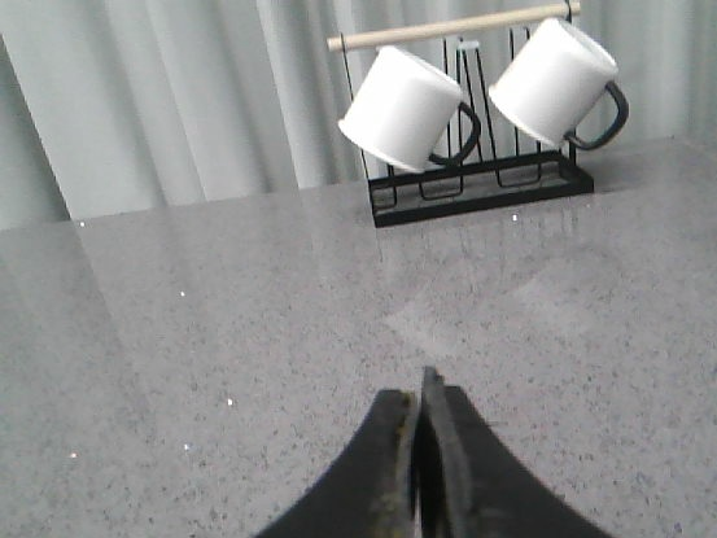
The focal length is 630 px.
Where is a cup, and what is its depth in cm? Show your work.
Position in the image: (554, 81)
Endpoints: (531, 137), (603, 48)
Size in the image = sqrt((603 - 531)^2 + (137 - 48)^2) = 114 px
True size ≈ 10.2 cm
Distance from the camera = focal length * true size / size in the image = 630 * 10.2 / 114 = 56.4 cm
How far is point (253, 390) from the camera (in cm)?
40.3
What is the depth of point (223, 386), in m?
0.412
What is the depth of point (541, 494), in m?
0.079
